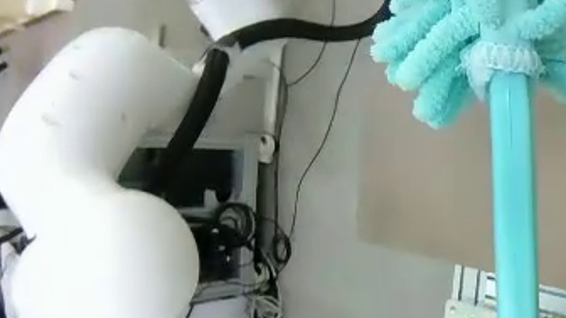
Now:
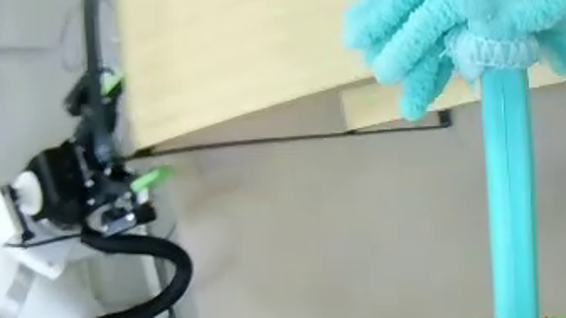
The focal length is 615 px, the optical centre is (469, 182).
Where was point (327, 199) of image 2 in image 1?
out of view
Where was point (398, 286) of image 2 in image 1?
out of view
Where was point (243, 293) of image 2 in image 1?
hidden
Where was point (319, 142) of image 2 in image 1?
out of view
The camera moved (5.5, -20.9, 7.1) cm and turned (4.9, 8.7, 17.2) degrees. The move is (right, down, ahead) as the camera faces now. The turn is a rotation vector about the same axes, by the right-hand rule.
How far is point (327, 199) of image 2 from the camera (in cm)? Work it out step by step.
In image 1: out of view, so can't triangulate
Depth ≈ 66.7 cm
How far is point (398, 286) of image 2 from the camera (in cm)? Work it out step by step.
In image 1: out of view, so can't triangulate
Depth ≈ 63.8 cm
